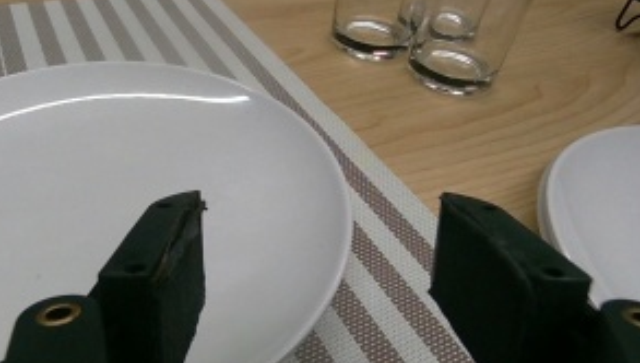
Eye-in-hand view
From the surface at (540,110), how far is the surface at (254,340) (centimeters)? 24.9cm
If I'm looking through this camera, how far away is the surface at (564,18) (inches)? 17.5in
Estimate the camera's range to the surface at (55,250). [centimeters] 17.1cm
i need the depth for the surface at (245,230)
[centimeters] 19.4cm
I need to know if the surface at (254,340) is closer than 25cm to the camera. yes
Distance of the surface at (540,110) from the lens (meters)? 0.315m
